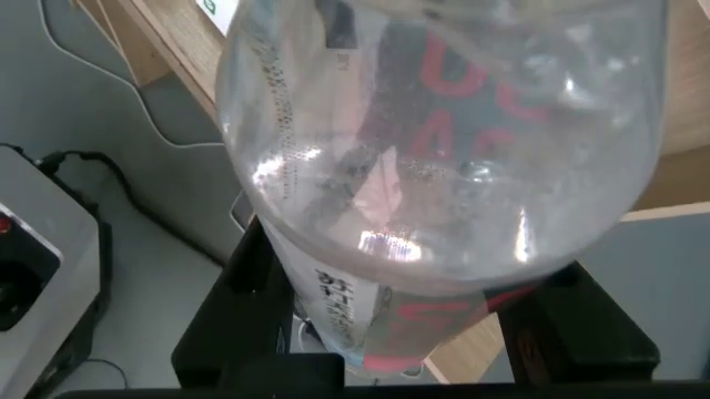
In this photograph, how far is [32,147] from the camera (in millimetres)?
841

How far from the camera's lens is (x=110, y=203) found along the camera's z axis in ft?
2.97

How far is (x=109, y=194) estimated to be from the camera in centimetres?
90.5

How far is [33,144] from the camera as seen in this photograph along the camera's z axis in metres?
0.84
